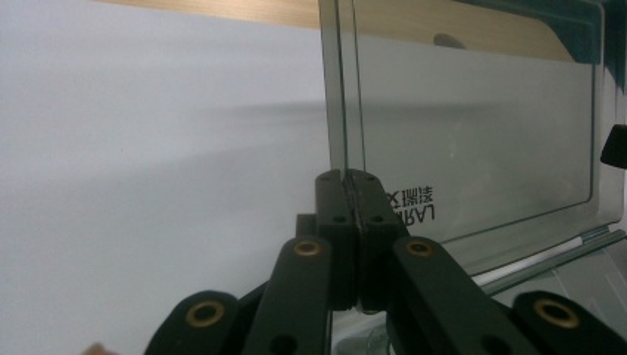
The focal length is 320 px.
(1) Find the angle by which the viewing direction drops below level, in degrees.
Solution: 56
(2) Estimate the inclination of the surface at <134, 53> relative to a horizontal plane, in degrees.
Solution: 0
